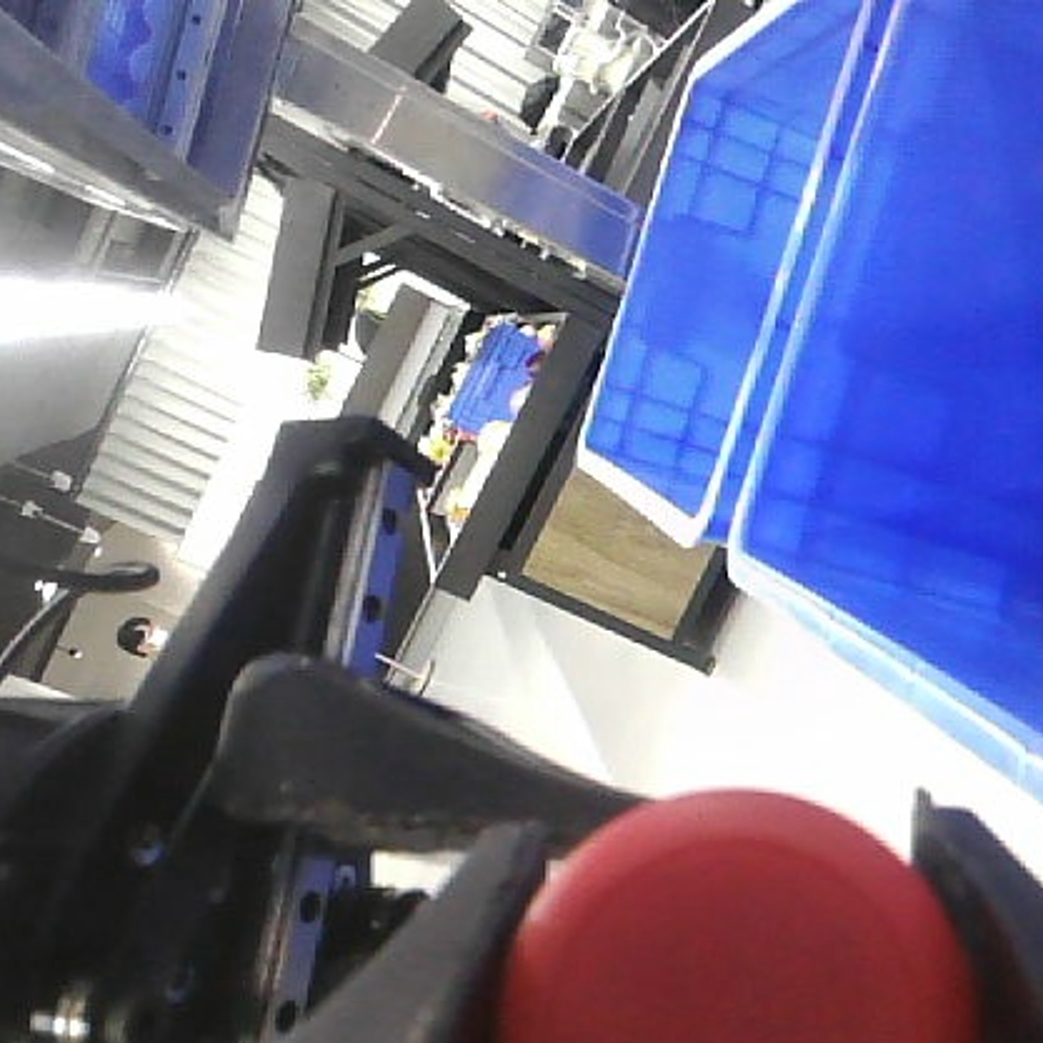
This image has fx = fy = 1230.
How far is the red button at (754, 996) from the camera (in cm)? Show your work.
True size ≈ 3.6 cm
Opposite edges: (503, 996), (976, 996)
Size in pixels = 976 − 503 = 473 px
Distance = focal length × true size / size in pixels = 1230 × 3.6 / 473 = 9.4 cm
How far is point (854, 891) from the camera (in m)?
0.10
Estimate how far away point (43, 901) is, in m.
0.15
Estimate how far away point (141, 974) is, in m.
0.16
